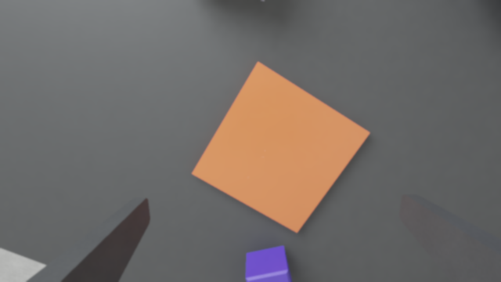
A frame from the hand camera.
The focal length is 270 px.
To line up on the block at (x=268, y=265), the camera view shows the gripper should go down.
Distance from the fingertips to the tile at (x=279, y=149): 8.1cm.
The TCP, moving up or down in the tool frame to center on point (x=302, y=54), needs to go 6.6cm up.
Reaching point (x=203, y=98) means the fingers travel 4.3cm to the left, 3.7cm up and 8.6cm forward.
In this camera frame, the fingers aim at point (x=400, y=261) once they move down.
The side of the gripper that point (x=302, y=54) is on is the right.
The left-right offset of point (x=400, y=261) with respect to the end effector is 11.1cm to the right.
